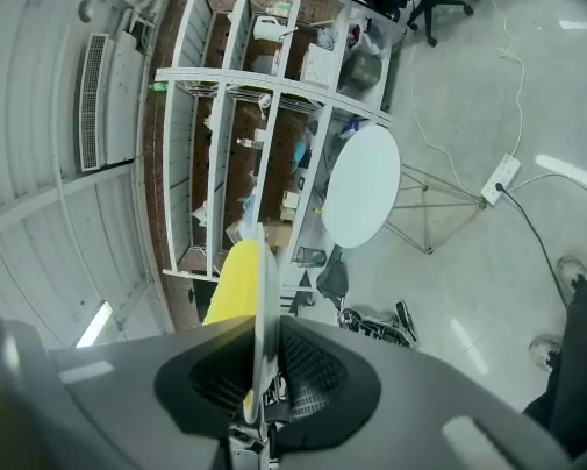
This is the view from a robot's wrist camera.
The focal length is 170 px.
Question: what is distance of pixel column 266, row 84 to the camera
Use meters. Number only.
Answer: 1.05

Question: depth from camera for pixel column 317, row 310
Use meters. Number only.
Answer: 2.22

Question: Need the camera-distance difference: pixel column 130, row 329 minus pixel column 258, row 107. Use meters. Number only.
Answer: 0.46

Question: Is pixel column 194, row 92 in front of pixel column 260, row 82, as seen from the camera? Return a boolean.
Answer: False

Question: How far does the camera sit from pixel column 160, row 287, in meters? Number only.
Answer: 2.55

